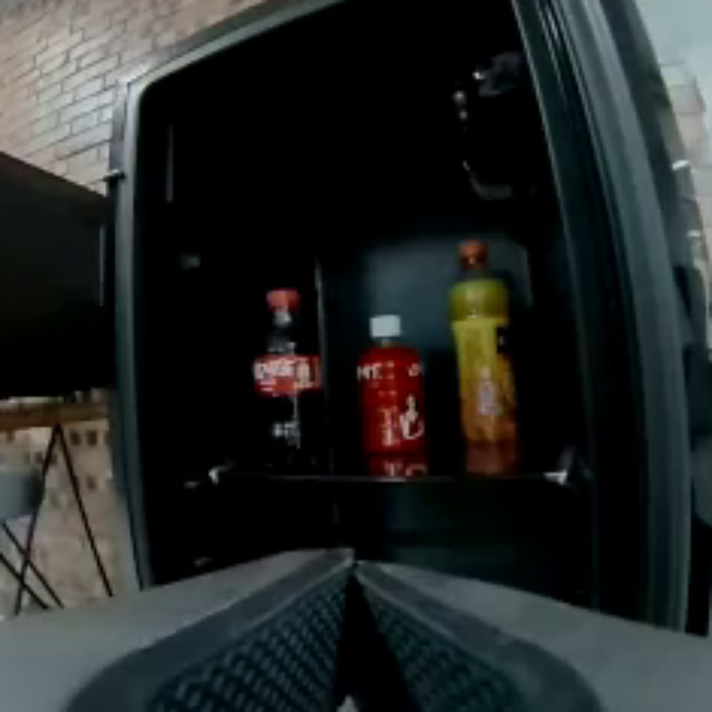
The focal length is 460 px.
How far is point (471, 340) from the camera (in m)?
0.469
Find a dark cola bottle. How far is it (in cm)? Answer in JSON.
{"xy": [283, 380], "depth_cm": 44.5}
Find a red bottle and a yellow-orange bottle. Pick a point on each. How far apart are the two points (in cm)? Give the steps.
Red bottle: pixel (389, 398), depth ≈ 45.4 cm
Yellow-orange bottle: pixel (483, 362), depth ≈ 46.1 cm
Difference in the image plane ≈ 10.4 cm
Depth difference = 46.1 - 45.4 = 0.7 cm
Straight-line distance = √(difference in the image plane² + depth difference²) = √(10.4² + 0.7²) = 10.4 cm
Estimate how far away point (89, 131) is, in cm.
124.4
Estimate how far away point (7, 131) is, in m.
1.403
